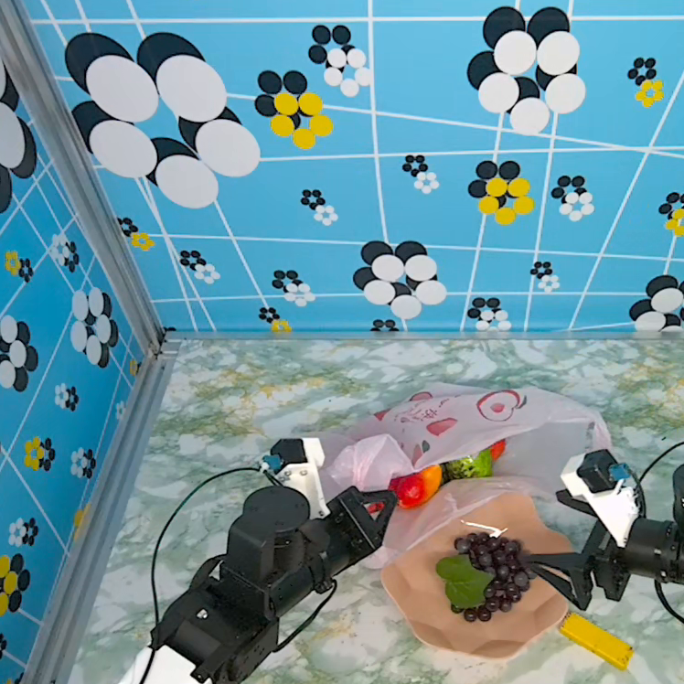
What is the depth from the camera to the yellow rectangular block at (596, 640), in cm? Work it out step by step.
Physical size ≈ 10.0 cm
Edge pixels: (560, 622), (631, 658)
Size in pixels = √((631 - 560)² + (658 - 622)²) = 80 px
Focal length ≈ 670 px
Depth = focal length · physical size / size in pixels = 670 · 10.0 / 80 = 83.8 cm
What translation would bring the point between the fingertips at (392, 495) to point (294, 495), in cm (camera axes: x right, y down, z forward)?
-7.6, -2.4, -16.6
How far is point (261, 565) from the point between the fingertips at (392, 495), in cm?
23.0
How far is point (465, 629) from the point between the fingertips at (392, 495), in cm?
23.4
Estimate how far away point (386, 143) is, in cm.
99.4
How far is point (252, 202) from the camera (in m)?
1.06
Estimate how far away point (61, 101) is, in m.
0.92
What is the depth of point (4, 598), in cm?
86.5
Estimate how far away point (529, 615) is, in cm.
87.4
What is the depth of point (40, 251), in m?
0.95
